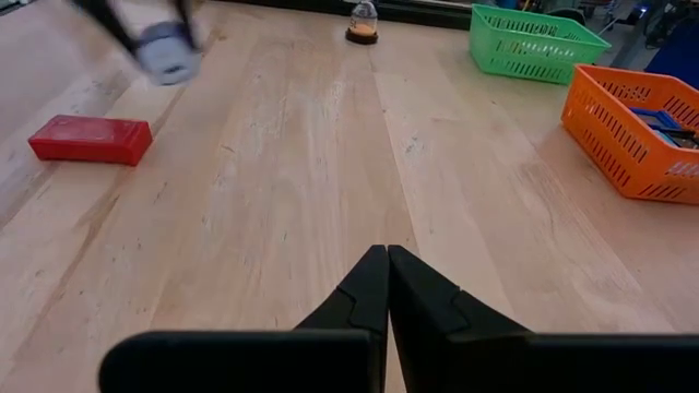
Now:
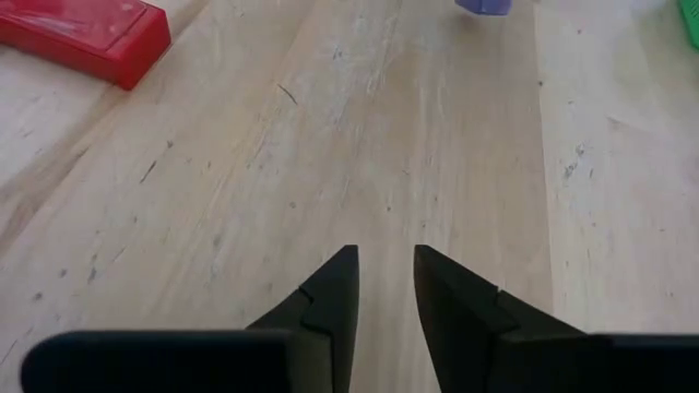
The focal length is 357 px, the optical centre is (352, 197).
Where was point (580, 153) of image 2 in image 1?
[415, 139]
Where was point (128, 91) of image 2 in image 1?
[134, 166]
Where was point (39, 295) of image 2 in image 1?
[114, 259]
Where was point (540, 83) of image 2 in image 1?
[383, 111]
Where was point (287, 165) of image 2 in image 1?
[235, 180]
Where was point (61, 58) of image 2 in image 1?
[94, 157]
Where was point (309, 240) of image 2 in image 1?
[256, 209]
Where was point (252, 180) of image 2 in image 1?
[217, 190]
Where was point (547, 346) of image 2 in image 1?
on the gripper
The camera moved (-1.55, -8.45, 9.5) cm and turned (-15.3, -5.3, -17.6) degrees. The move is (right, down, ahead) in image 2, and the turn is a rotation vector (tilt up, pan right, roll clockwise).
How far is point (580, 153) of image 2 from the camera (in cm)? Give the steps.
In image 1: (415, 139)
Lens distortion: small
Without the rotation = (415, 139) rotated by (15.3, 5.3, 17.6) degrees = (487, 63)
Disparity in x = 487 - 580 = -93 px
Pixels from centre = 487 - 352 = 135 px
Depth = (focal length * move right - pixels from centre * move ahead) / disparity = (357 * (-1.55) - 135 * 9.5) / (-93) = (-553.35 - 1282.5) / (-93) = -1835.85 / (-93) = 19.7 cm
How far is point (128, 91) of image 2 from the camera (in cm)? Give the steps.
In image 1: (134, 166)
Lens distortion: small
Without the rotation = (134, 166) rotated by (15.3, 5.3, 17.6) degrees = (195, 7)
Disparity in y = 7 - 91 = -84 px
Pixels from centre = 7 - 197 = -190 px
Depth = (focal length * move down - pixels from centre * move ahead) / disparity = (357 * (-8.45) - (-190) * 9.5) / (-84) = (-3016.65 - (-1805)) / (-84) = -1211.65 / (-84) = 14.4 cm
